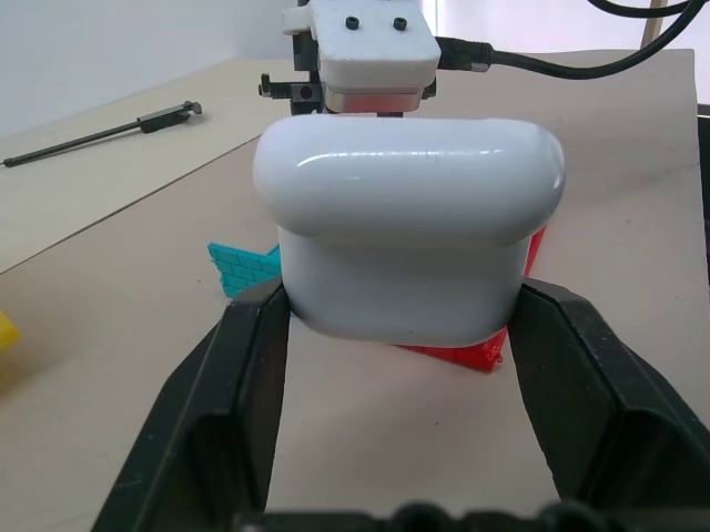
camera to the white case seen at (408, 223) distance pls
Give it in cm. Leave out the unit.
7.0

What distance is the spot at pixel (511, 176) from the camera at? Give it in cm. Leave out the unit.
6.7

I'd like the distance from the camera to the spot at pixel (20, 463). Give it in cm. Leave out the unit.
16.2

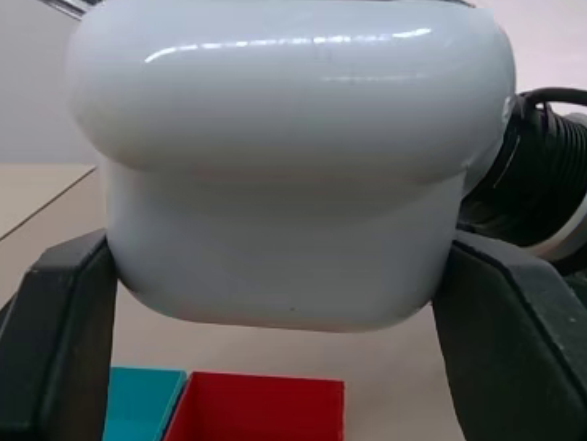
camera to the case seen at (293, 176) distance pls
Give it in cm. Leave out the unit.
7.4

What distance is the spot at pixel (254, 129) from the camera at? Give it in cm. Leave out the unit.
6.9

I'd like the distance from the camera to the spot at pixel (95, 31). Give it in cm. Leave out the unit.
6.8

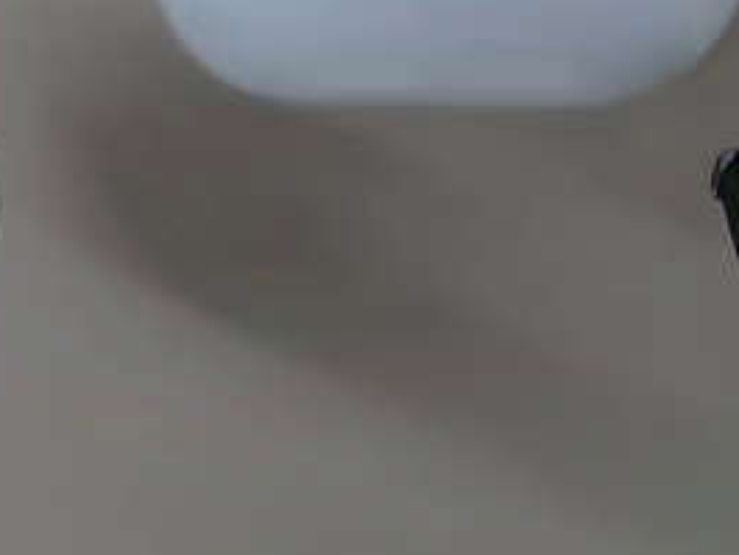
camera to the spot at pixel (522, 430) distance pls
Give it in cm. Leave out the unit.
12.0

What distance is the spot at pixel (640, 193) from the camera at? Give it in cm. Leave out the unit.
10.6

I'd like the distance from the camera to the spot at pixel (347, 288). Give it in cm. Leave out the unit.
11.6

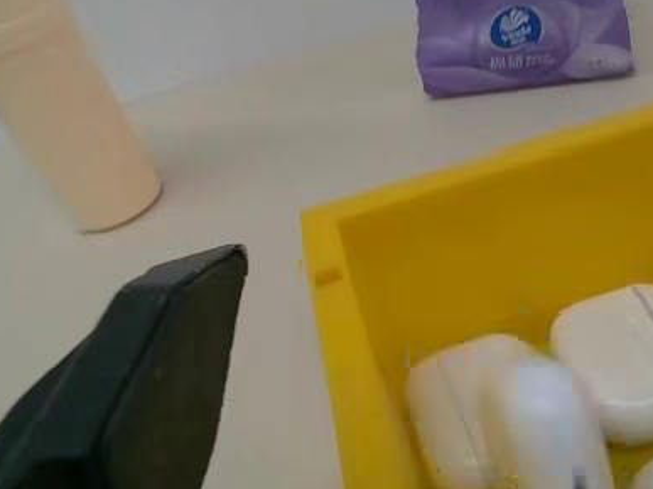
camera to the white case seen at (555, 478) distance pls
Give it in cm. Leave out the unit.
14.2

What distance is the spot at pixel (500, 93) from the camera at? Give it in cm. Leave out the unit.
35.4

I'd like the distance from the camera to the spot at pixel (426, 358). Give it in cm. Leave out the unit.
19.3

